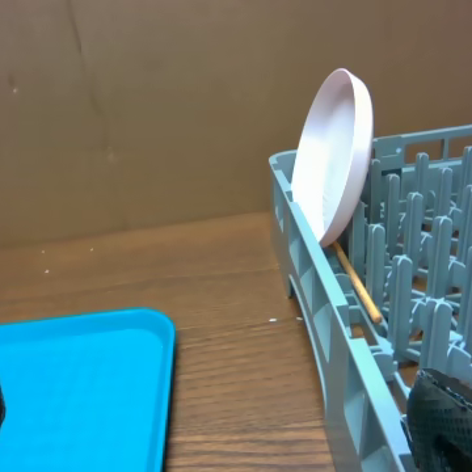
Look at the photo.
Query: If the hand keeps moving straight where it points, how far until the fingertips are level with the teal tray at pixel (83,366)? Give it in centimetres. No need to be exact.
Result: Approx. 22 centimetres.
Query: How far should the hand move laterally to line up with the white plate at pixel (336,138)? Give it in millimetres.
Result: From here, 140 millimetres to the right.
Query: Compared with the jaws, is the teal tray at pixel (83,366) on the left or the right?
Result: Left, I think.
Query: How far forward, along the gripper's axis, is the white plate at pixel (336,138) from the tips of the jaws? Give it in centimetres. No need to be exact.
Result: Looks like 39 centimetres.
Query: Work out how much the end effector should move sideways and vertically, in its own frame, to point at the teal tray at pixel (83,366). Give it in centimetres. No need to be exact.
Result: It's 11 centimetres to the left and 19 centimetres down in the gripper's frame.
